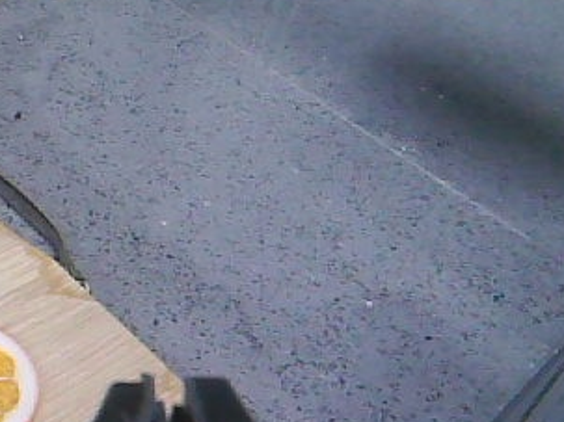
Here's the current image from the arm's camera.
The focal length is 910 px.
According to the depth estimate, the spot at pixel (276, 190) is 0.43 m from the camera.
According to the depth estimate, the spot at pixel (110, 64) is 0.48 m from the camera.
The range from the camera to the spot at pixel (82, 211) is 0.38 m.
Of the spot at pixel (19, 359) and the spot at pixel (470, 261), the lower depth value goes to the spot at pixel (19, 359).
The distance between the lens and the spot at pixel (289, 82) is 0.52 m.
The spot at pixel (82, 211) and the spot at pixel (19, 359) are 0.11 m apart.
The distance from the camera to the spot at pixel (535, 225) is 0.47 m.
